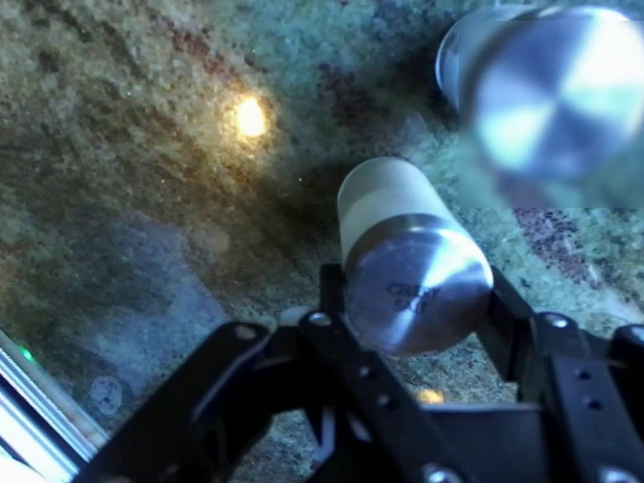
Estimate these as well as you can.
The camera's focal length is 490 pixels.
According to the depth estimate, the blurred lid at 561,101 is 12.7 cm from the camera.
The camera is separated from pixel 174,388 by 9.8 cm.
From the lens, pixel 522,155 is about 13.5 cm away.
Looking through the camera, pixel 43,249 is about 27.1 cm away.
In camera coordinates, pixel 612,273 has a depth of 24.5 cm.
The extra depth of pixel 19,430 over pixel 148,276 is 7.8 cm.
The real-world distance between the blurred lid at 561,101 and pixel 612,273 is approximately 15.3 cm.
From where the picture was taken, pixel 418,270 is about 14.1 cm away.
